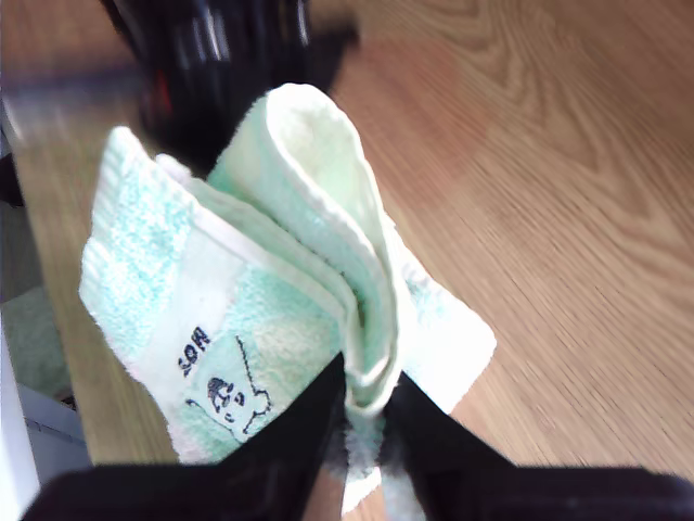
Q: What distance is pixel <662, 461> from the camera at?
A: 200 millimeters
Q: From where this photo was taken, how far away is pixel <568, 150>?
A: 267 millimeters
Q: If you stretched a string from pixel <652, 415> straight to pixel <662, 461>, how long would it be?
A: 19 millimeters
